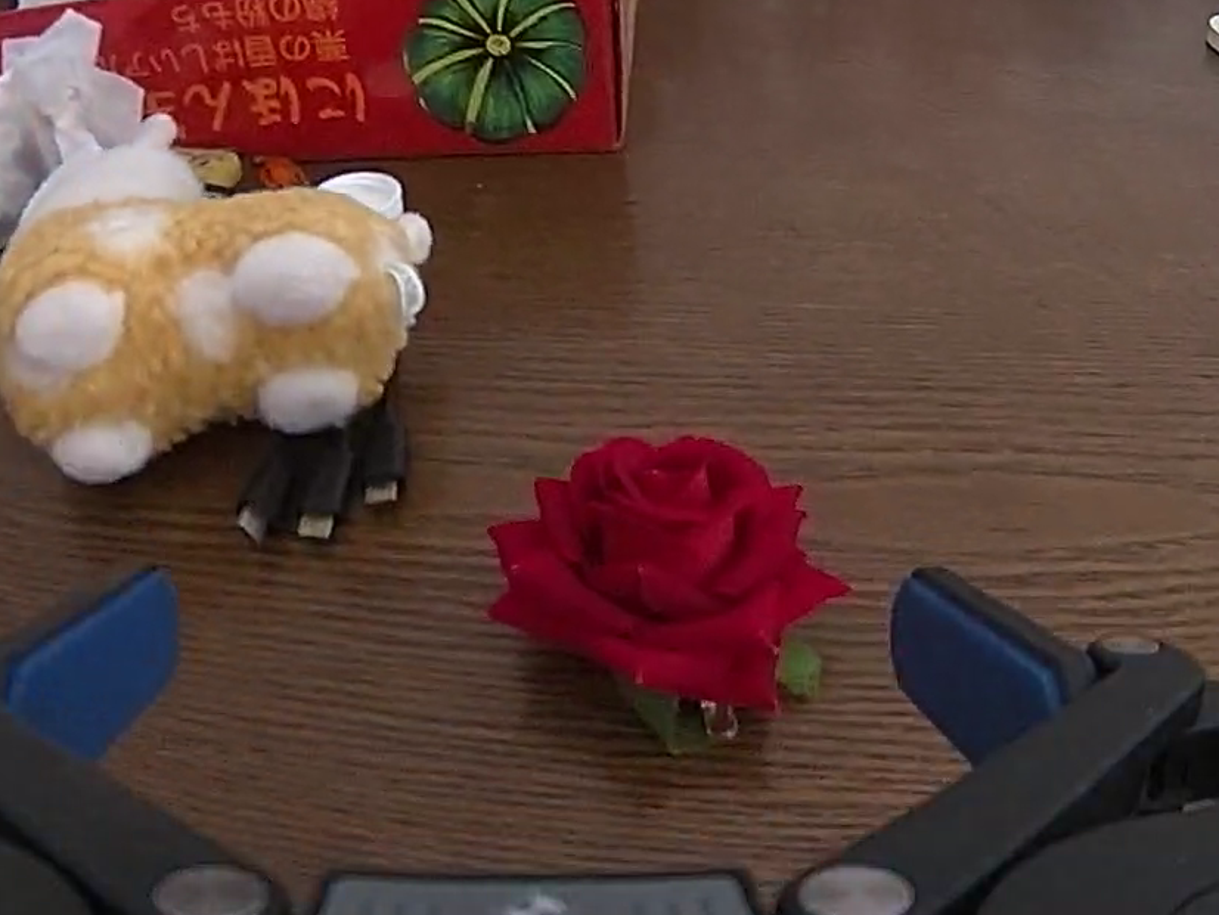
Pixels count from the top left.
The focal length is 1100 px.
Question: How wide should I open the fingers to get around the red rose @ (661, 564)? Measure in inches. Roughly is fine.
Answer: 2 in

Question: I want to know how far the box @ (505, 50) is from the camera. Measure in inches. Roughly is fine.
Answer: 14 in

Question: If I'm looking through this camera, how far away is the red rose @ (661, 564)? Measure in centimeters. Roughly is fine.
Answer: 18 cm

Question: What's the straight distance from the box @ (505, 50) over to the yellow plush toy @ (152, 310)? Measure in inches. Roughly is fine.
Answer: 6 in

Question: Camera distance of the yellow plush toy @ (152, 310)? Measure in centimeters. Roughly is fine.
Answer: 23 cm

